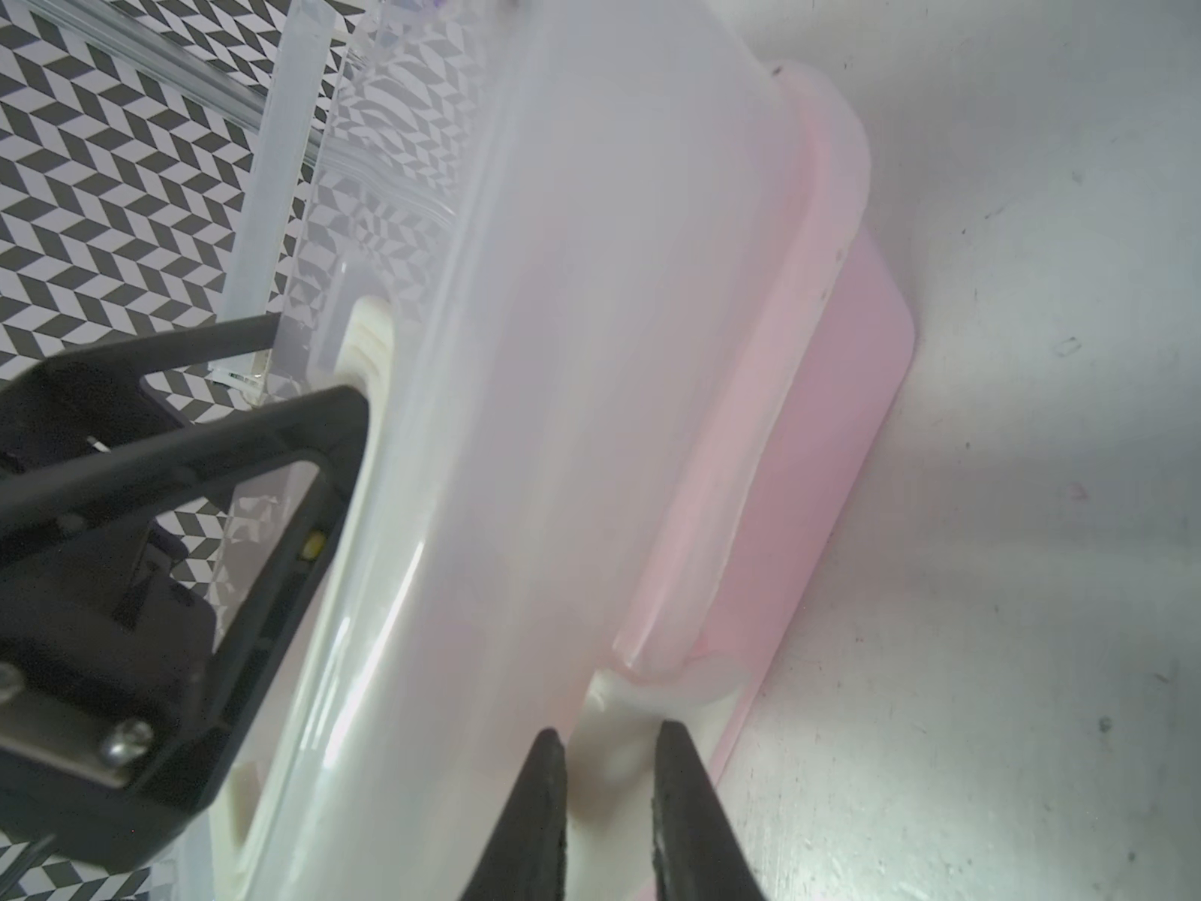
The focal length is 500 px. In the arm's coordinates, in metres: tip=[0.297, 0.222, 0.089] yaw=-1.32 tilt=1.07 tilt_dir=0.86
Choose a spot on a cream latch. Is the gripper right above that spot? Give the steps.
Cream latch: at (635, 707)
Going straight down, the gripper lands at: (776, 716)
Offset right in the picture ≈ 0.016 m (as if seen from straight overhead; perspective puts the point's pixel left of the landing spot)
Offset up in the picture ≈ 0.008 m
Picture right, in the arm's axes = (cos(yaw), sin(yaw)) = (cos(-1.32), sin(-1.32)) = (0.248, -0.969)
Picture up, in the arm's axes = (-sin(yaw), cos(yaw)) = (0.969, 0.248)
Move = offset right * picture right + offset up * picture up = 0.016 * (0.248, -0.969) + 0.008 * (0.969, 0.248) = (0.012, -0.014) m
Target = tip + move = (0.297, 0.222) + (0.012, -0.014) = (0.309, 0.208) m
Distance to move = sqrt(0.012^2 + (-0.014)^2) = 0.018 m
Lined up (within 0.02 m)? 0.018 < 0.02, so yes
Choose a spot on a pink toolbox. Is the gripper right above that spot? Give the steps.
Pink toolbox: at (830, 482)
Going straight down, the gripper lands at: (776, 716)
Offset right in the picture ≈ 0.028 m
Offset up in the picture ≈ 0.059 m
Picture right, in the arm's axes = (cos(yaw), sin(yaw)) = (cos(-1.32), sin(-1.32)) = (0.248, -0.969)
Picture up, in the arm's axes = (-sin(yaw), cos(yaw)) = (0.969, 0.248)
Move = offset right * picture right + offset up * picture up = 0.028 * (0.248, -0.969) + 0.059 * (0.969, 0.248) = (0.064, -0.013) m
Target = tip + move = (0.297, 0.222) + (0.064, -0.013) = (0.361, 0.209) m
Distance to move = sqrt(0.064^2 + (-0.013)^2) = 0.065 m
Lined up (within 0.02 m)? 0.065 >= 0.02, so no
